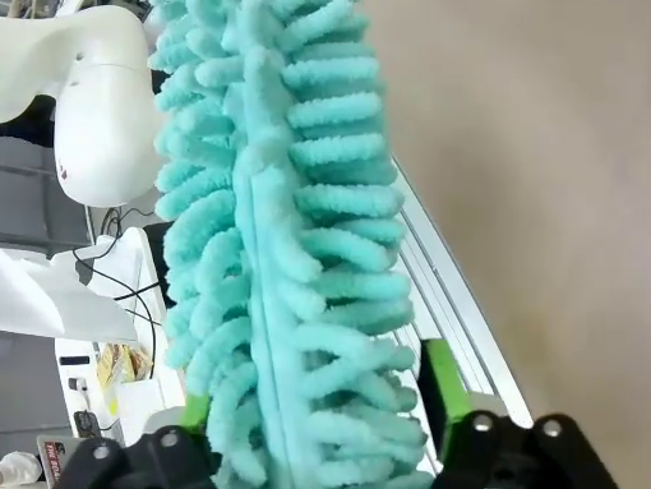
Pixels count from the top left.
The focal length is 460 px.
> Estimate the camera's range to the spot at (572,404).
The spot at (572,404) sits about 32.6 centimetres away.
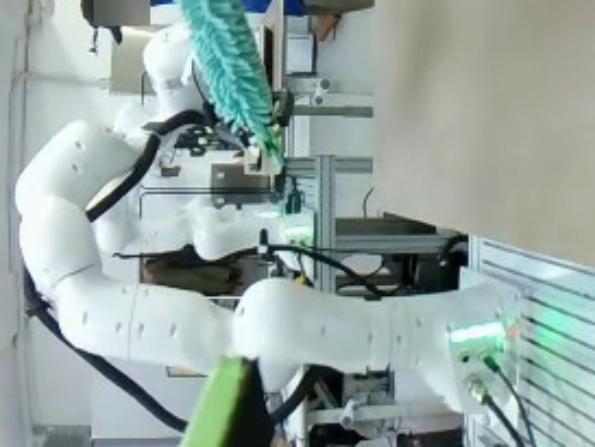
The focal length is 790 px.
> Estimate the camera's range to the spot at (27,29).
The spot at (27,29) sits about 567.5 centimetres away.
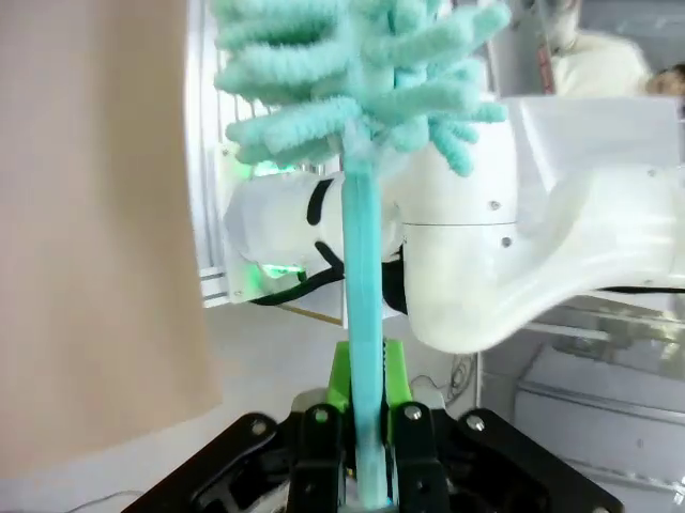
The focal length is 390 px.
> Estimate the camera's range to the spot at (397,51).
The spot at (397,51) sits about 8.5 centimetres away.
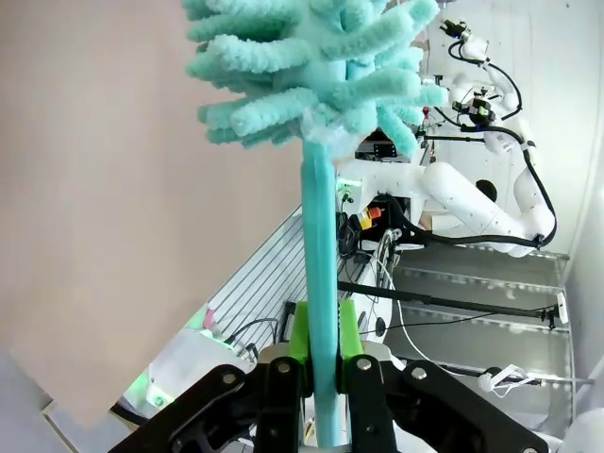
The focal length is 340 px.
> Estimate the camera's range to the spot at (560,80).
The spot at (560,80) sits about 257.5 centimetres away.
